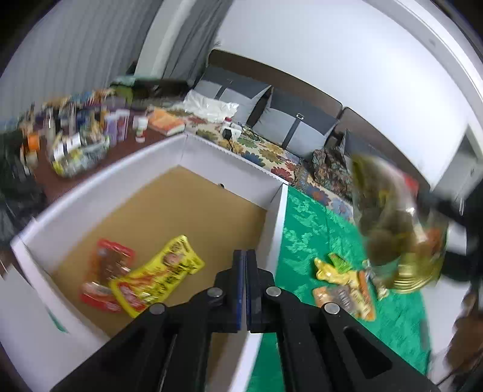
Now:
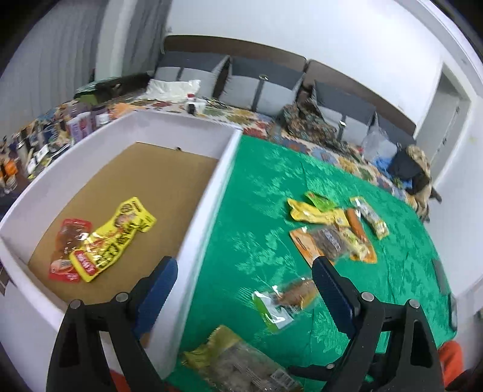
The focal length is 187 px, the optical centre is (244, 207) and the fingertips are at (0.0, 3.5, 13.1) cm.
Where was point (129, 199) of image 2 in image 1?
[178, 237]
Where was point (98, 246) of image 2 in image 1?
[146, 283]
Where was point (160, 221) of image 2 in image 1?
[207, 265]
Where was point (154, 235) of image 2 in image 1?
[202, 280]
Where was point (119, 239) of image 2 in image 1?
[168, 278]
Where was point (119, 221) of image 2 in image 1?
[169, 260]
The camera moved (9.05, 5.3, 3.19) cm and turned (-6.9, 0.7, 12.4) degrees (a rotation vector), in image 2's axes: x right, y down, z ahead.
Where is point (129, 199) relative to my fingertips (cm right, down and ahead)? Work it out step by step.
In image 1: (178, 237)
Lens distortion: too large to triangulate
Depth ≈ 27.4 cm
Right of the camera ≈ -19.6 cm
Down from the camera ≈ -1.4 cm
From the fingertips = (right, down, depth) - fingertips = (-19.6, -1.4, 27.4) - (0.0, 3.5, 13.1) = (-19.6, -4.9, 14.3) cm
Is that point where the fingertips would close? no
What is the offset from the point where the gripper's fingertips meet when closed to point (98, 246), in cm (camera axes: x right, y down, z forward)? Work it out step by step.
In image 1: (146, 283)
Lens distortion: too large to triangulate
Depth ≈ 20.1 cm
Right of the camera ≈ -20.8 cm
Down from the camera ≈ 5.6 cm
From the fingertips = (right, down, depth) - fingertips = (-20.8, 5.6, 20.1) - (0.0, 3.5, 13.1) = (-20.8, 2.1, 7.0) cm
Is that point where the fingertips would close? no
